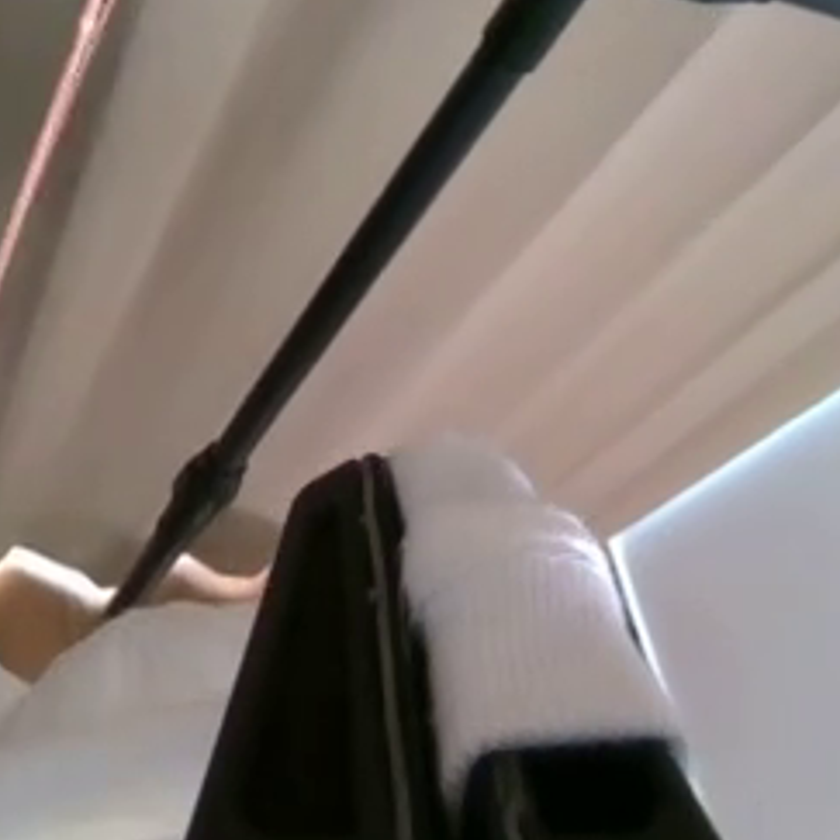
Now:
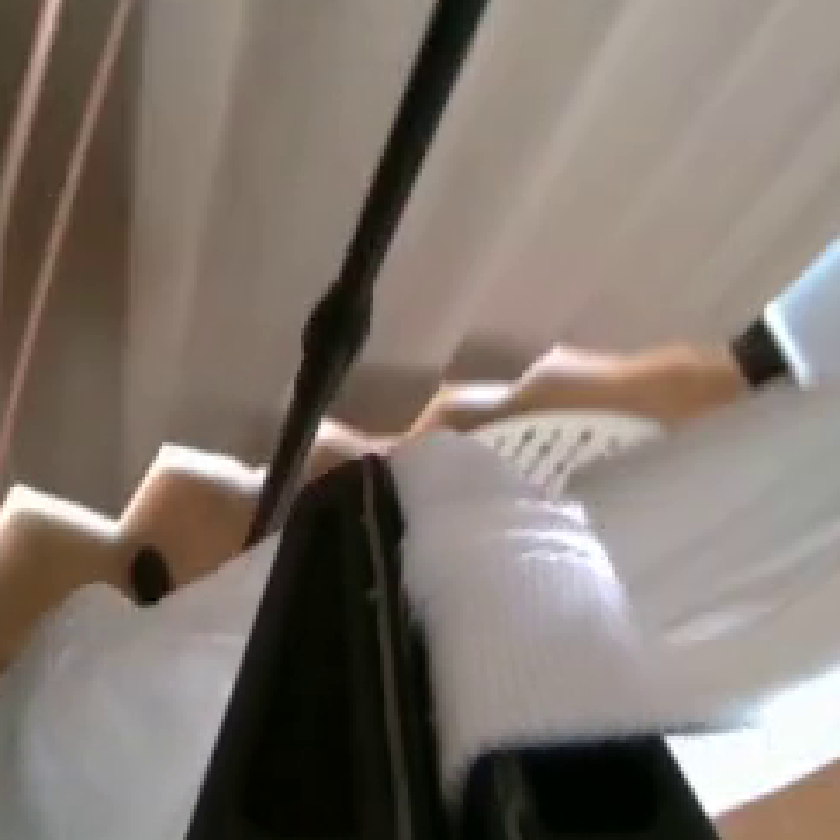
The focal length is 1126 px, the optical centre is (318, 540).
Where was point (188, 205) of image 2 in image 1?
[99, 329]
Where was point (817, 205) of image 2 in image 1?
[669, 474]
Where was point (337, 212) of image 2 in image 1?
[237, 371]
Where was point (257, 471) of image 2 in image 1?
[105, 589]
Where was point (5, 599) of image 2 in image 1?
out of view
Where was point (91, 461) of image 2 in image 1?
out of view
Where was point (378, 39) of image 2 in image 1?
[311, 233]
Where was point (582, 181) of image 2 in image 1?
[467, 401]
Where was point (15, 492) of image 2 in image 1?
out of view
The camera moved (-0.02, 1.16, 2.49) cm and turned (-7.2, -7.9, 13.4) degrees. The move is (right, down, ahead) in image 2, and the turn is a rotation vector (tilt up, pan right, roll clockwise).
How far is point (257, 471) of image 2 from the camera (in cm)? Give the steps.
In image 1: (105, 589)
Lens distortion: small
Corrected for the turn = (105, 589) rotated by (7.2, 7.9, -13.4) degrees = (262, 478)
Parallax in y = 478 − 471 = 7 px, too small to triangulate
Depth by eye ≈ 152.6 cm
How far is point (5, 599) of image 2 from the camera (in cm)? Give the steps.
In image 1: out of view, so can't triangulate
Depth by eye ≈ 139.1 cm
